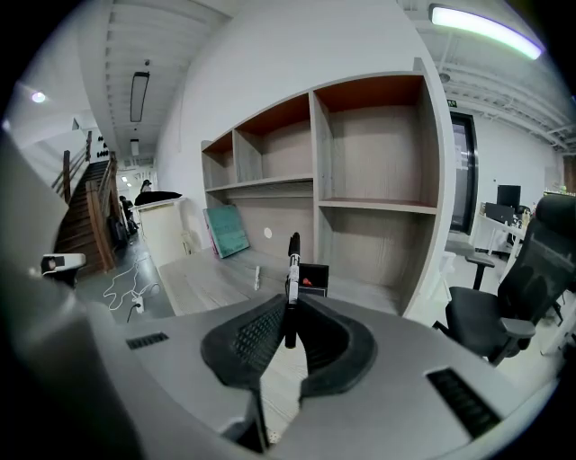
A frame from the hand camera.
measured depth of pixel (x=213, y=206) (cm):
68.2
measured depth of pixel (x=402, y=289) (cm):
31.2
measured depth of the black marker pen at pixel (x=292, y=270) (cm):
11.8
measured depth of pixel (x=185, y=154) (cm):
105.0
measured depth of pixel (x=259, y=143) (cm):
50.7
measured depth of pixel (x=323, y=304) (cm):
8.9
